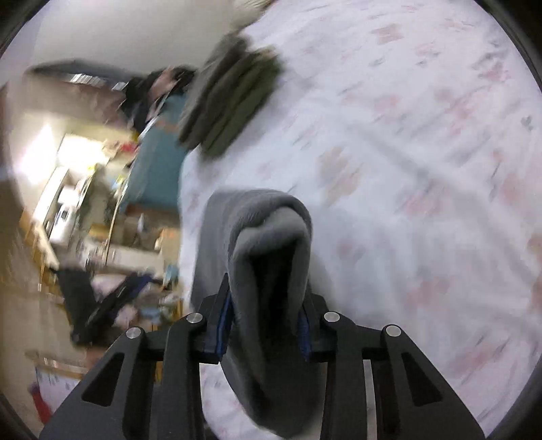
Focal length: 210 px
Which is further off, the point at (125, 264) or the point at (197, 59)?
The point at (125, 264) is deeper.
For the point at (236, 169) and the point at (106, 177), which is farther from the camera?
Farther: the point at (106, 177)
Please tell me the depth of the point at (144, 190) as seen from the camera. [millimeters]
Maybe 555 millimeters.
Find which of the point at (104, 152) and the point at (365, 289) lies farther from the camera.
I'd go with the point at (104, 152).
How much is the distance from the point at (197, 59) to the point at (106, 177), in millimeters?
Looks like 2450 millimeters.
